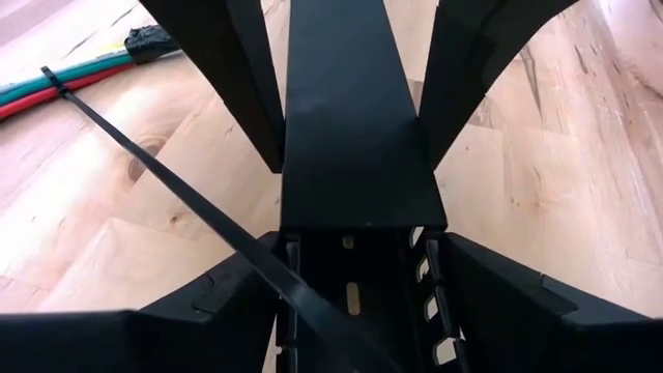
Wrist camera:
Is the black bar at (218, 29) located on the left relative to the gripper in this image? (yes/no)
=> Yes.
